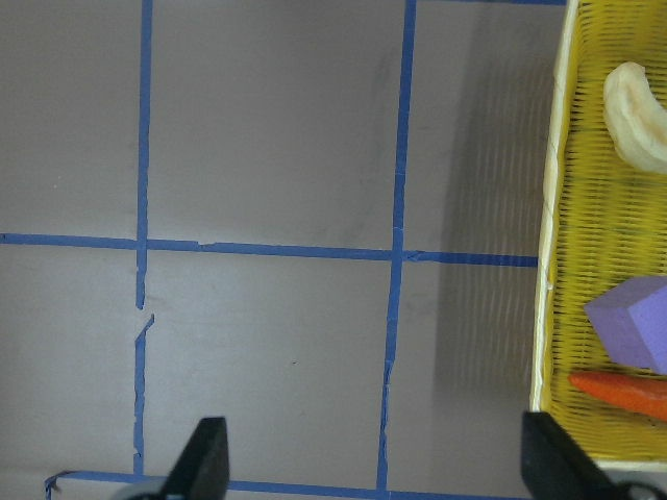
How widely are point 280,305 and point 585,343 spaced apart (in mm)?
282

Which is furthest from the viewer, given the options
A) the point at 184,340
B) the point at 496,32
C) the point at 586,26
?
the point at 184,340

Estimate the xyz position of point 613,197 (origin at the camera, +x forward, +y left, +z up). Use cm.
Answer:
(43.4, -25.0, 4.9)

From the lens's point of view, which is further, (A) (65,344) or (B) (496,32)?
(A) (65,344)

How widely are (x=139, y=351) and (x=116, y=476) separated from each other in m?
0.131

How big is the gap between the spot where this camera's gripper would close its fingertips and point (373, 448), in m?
0.336

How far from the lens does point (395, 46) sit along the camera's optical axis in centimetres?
43.6

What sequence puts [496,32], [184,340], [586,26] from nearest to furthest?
[586,26] → [496,32] → [184,340]

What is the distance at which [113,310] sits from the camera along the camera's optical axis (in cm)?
46.7

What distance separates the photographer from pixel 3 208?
1.521ft

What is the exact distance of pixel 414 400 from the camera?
46.2 centimetres

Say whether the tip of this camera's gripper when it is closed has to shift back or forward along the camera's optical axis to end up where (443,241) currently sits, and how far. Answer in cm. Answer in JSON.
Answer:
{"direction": "forward", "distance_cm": 28.9}

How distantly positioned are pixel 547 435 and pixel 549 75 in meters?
0.393

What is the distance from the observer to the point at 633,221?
43.6 centimetres

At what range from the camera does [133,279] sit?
46.4cm

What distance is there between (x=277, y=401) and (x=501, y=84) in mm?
361

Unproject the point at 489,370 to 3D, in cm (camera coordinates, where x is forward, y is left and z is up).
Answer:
(45.7, -14.6, -11.2)

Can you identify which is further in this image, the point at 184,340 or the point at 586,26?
the point at 184,340

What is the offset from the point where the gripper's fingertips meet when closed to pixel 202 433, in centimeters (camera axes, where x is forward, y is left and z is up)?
(-2.8, 4.9, 0.8)

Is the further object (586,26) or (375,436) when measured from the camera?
(375,436)

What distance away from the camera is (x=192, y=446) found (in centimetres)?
12.6

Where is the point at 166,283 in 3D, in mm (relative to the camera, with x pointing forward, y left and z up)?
(463, 161, -31)

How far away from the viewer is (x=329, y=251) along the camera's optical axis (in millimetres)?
454

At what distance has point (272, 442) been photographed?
1.547 ft

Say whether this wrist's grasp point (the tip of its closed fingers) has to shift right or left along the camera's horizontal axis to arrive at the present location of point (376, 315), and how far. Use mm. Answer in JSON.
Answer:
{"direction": "right", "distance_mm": 27}

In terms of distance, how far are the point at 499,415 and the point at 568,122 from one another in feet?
0.905

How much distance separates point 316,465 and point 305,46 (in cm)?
39.6
